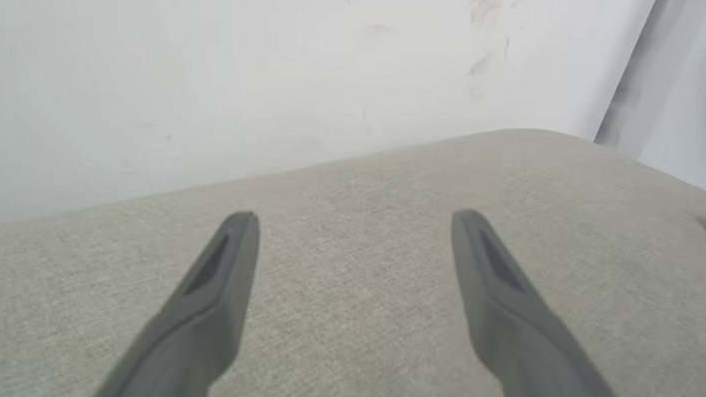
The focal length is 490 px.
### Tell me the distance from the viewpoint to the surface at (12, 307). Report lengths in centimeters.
20.2 centimeters, roughly.

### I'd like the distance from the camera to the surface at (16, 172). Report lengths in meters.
That's 0.389 meters.

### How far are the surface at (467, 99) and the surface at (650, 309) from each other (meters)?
Somewhere around 0.495 meters.

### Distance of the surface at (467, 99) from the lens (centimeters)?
Somewhere near 70.8 centimeters.

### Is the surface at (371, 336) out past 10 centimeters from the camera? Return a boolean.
true

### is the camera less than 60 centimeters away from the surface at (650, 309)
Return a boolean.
true

